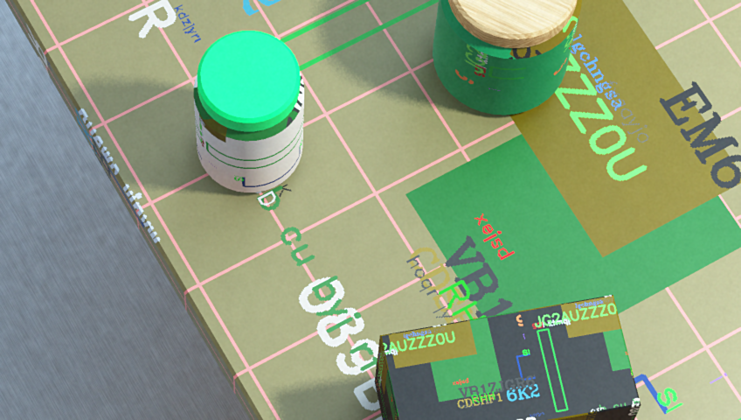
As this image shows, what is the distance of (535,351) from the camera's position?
1.326 metres

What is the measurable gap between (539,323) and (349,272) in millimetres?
137

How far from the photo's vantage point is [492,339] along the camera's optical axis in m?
1.328

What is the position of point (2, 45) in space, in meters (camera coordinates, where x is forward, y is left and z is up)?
(2.186, 0.322, 0.144)

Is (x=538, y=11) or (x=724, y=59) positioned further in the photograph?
(x=724, y=59)

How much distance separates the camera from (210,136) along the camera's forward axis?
4.529 ft

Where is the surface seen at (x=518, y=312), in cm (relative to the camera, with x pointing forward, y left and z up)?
(133.4, -7.9, -5.5)

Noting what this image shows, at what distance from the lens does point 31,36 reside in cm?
148.1

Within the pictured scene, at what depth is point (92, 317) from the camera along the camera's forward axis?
82.29 inches

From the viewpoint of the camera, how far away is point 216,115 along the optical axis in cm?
135.6

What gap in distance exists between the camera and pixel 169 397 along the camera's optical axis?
2.065m

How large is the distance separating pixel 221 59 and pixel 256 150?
5.5 centimetres

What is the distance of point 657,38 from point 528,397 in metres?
0.278

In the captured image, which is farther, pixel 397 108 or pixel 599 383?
pixel 397 108

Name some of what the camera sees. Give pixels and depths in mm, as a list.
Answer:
- jar (249, 111): 1352 mm

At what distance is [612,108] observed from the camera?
146.7cm

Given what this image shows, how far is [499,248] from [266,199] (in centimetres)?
13.6

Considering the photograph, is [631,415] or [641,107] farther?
[641,107]
